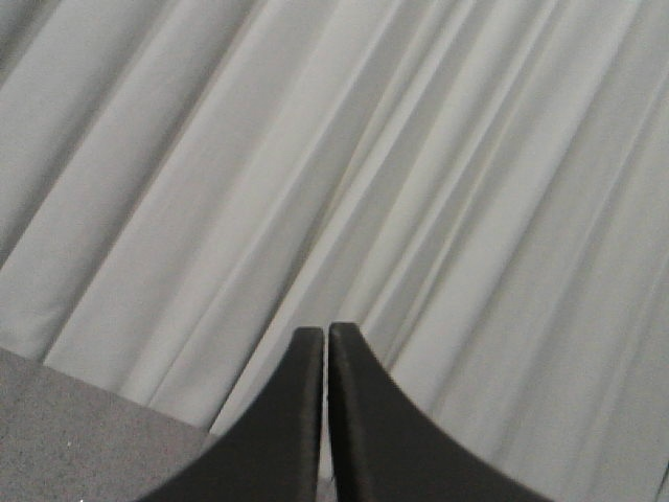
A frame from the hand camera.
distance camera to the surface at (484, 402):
955 mm
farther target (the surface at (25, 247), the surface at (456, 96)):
The surface at (456, 96)
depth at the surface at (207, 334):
829 mm
